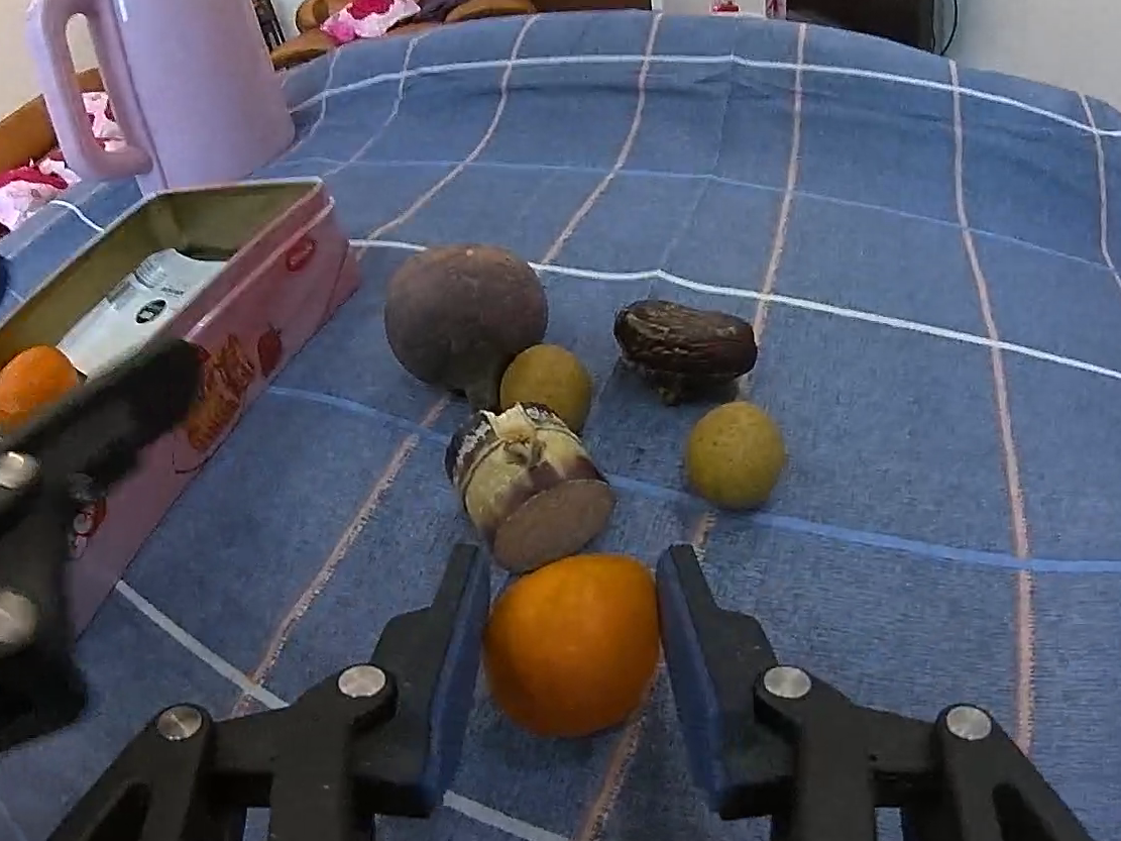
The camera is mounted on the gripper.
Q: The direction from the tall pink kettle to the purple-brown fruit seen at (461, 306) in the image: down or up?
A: down
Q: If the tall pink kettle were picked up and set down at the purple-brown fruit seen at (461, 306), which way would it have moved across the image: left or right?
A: right
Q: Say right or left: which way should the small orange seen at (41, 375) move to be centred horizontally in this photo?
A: right
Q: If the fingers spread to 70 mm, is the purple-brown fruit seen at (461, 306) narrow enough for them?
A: yes
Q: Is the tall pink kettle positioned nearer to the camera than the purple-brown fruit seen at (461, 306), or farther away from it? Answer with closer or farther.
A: farther
